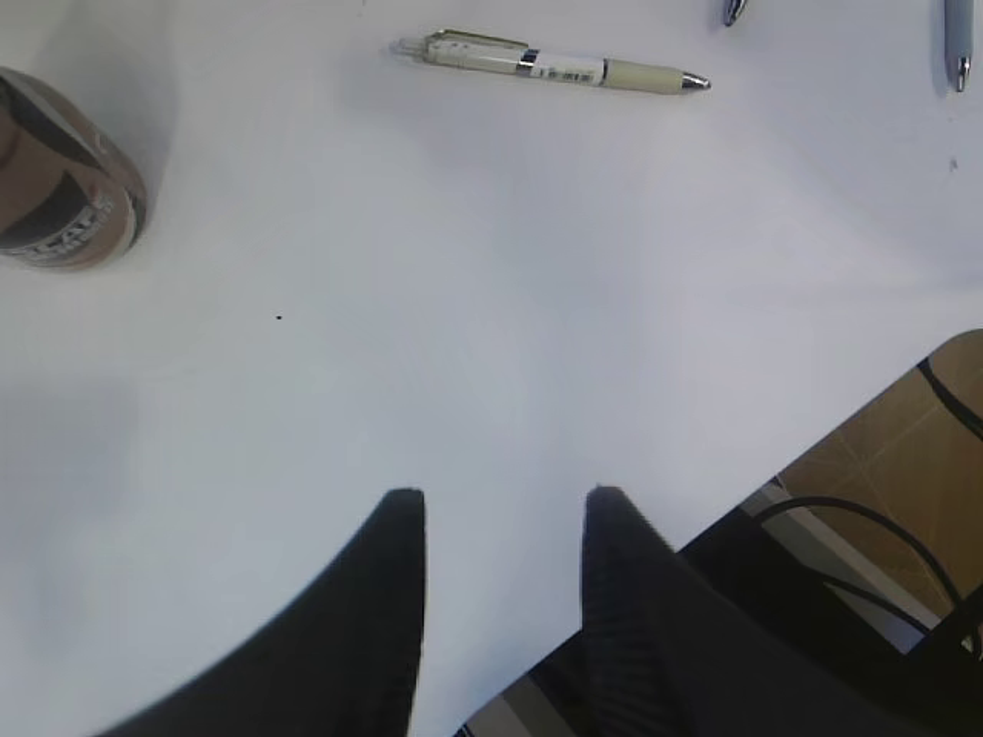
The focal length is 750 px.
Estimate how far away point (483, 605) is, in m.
0.34
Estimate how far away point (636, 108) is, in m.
0.37
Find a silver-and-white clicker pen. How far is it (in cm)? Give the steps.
Position in the image: (458, 49)
Opposite edges: (399, 40), (709, 88)
Apparent span = √((709 − 399)² + (88 − 40)²) = 314 px
Actual span ≈ 14.9 cm
Distance = focal length × actual span / apparent span = 750 × 14.9 / 314 = 35.6 cm
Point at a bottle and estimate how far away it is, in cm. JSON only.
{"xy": [72, 195], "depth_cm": 24.8}
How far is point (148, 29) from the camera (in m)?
0.33
